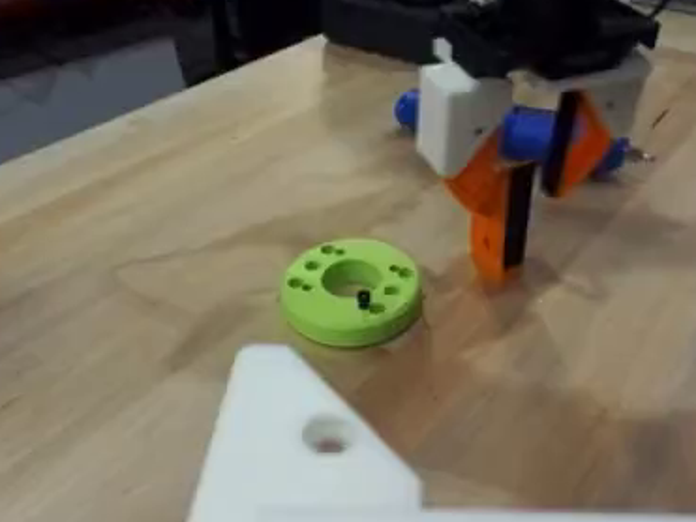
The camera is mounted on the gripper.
Estimate the distance between the camera and the small dark screw at x=363, y=299.
A: 15.9 inches B: 9.9 inches
A
I want to know how far the spot at pixel x=62, y=301 is from the camera.
A: 3.9 inches B: 18.2 inches C: 8.4 inches
B
How far is the spot at pixel x=145, y=485 from me, looking through this camera?
A: 9.6 inches B: 19.2 inches C: 13.6 inches D: 27.3 inches
C
